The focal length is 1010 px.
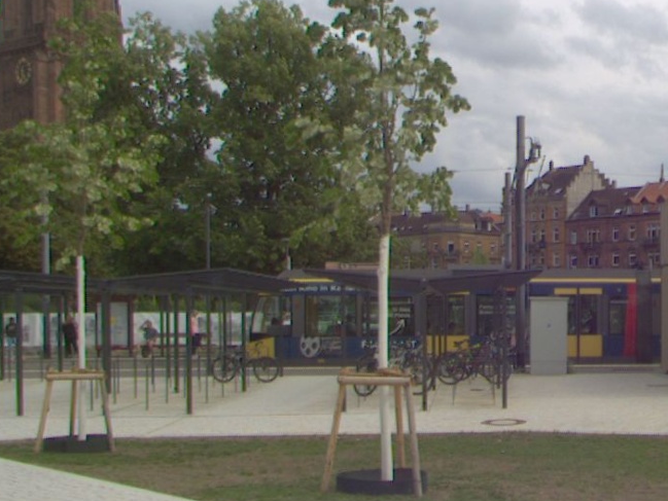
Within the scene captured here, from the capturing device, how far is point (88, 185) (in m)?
14.7

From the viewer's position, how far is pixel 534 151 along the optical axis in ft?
93.3

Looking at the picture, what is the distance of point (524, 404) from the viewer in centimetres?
1933

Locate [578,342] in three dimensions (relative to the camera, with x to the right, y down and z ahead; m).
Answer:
(7.72, 2.77, 31.26)

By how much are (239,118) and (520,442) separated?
1967 inches

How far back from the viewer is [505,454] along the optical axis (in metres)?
13.8

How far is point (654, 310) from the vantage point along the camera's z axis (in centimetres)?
3102

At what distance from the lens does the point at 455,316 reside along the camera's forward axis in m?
31.9

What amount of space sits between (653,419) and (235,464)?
7.07 meters

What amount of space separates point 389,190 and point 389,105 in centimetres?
82

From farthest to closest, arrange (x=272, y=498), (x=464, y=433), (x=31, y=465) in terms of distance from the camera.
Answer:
(x=464, y=433), (x=31, y=465), (x=272, y=498)

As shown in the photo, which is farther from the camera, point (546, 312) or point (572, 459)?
point (546, 312)

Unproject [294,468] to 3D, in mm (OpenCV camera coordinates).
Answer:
(-473, 2628, 12897)

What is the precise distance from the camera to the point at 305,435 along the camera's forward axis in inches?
634

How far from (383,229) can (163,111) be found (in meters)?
64.9

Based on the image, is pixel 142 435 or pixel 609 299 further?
pixel 609 299

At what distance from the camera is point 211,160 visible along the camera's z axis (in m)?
61.5

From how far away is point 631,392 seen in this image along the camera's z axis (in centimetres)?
2038

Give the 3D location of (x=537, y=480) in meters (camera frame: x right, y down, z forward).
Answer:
(2.21, 2.44, 10.81)

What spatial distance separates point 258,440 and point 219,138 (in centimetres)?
5484

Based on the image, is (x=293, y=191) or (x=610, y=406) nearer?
(x=610, y=406)

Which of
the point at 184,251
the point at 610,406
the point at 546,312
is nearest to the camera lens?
the point at 610,406

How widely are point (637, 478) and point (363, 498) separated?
336cm
